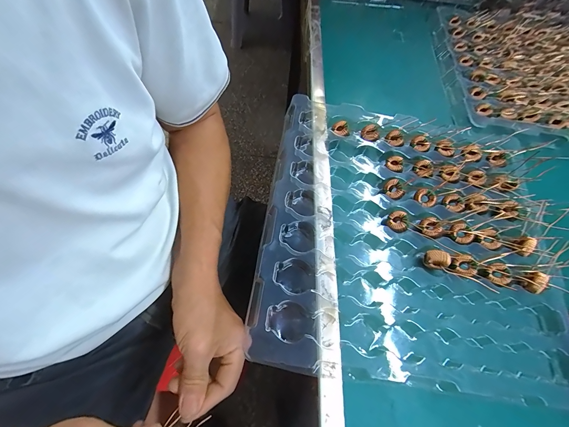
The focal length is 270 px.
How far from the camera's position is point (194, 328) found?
0.253 meters

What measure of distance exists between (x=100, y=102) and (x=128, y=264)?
0.157 meters

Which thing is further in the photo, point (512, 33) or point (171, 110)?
point (512, 33)

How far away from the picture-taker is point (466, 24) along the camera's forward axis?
0.480 metres

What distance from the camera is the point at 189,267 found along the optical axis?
28.1 cm

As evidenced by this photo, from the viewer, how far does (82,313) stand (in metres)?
0.246

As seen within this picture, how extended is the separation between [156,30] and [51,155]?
127mm

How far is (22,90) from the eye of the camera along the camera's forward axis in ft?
0.478

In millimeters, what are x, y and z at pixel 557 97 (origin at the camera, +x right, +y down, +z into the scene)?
(393, -167, 384)

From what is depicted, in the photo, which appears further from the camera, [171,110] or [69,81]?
[171,110]

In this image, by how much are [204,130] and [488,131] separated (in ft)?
1.207

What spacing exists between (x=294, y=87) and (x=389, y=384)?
0.978 metres

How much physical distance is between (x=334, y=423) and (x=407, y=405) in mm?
63

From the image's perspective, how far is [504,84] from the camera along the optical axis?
1.273 feet

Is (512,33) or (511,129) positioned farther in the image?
(512,33)

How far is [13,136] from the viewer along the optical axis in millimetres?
150

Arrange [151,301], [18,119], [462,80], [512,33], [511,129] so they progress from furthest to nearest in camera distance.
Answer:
1. [512,33]
2. [462,80]
3. [511,129]
4. [151,301]
5. [18,119]

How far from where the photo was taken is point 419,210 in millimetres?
277

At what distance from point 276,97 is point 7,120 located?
1440mm

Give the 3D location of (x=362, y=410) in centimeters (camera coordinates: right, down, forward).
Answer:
(6.1, 15.4, 20.9)

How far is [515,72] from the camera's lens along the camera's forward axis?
0.415 metres

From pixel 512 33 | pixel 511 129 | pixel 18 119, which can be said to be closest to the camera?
pixel 18 119

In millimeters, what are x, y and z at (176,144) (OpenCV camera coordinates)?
(-135, -86, 335)
